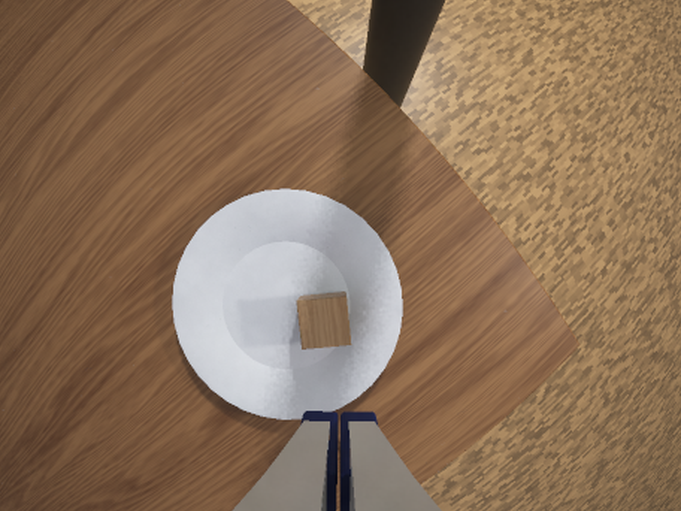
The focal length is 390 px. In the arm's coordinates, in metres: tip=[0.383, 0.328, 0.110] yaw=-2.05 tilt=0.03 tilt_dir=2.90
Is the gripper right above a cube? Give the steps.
Cube: pixel (323, 320)
Where the gripper would land: (338, 334)
Error right in the image ≈ -0.011 m
Error up in the image ≈ 0.010 m
Image right, in the arm's axes = (cos(yaw), sin(yaw)) = (cos(-2.05), sin(-2.05)) = (-0.461, -0.887)
Image up, in the arm's axes = (-sin(yaw), cos(yaw)) = (0.887, -0.461)
Move = error right * image right + error up * image up = -0.011 * (-0.461, -0.887) + 0.010 * (0.887, -0.461) = (0.014, 0.005) m
Target = tip + move = (0.383, 0.328) + (0.014, 0.005) = (0.397, 0.333) m
Length of the move = sqrt(0.014^2 + 0.005^2) = 0.015 m
Lined up (within 0.02 m)? 0.015 < 0.02, so yes
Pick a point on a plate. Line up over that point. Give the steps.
Plate: pixel (260, 290)
Where the gripper would land: (338, 334)
Error right in the image ≈ -0.061 m
Error up in the image ≈ 0.027 m
Image right, in the arm's axes = (cos(yaw), sin(yaw)) = (cos(-2.05), sin(-2.05)) = (-0.461, -0.887)
Image up, in the arm's axes = (-sin(yaw), cos(yaw)) = (0.887, -0.461)
Move = error right * image right + error up * image up = -0.061 * (-0.461, -0.887) + 0.027 * (0.887, -0.461) = (0.052, 0.042) m
Target = tip + move = (0.383, 0.328) + (0.052, 0.042) = (0.435, 0.370) m
Length of the move = sqrt(0.052^2 + 0.042^2) = 0.067 m
Lined up before moving (within 0.02 m)? 0.067 >= 0.02, so no
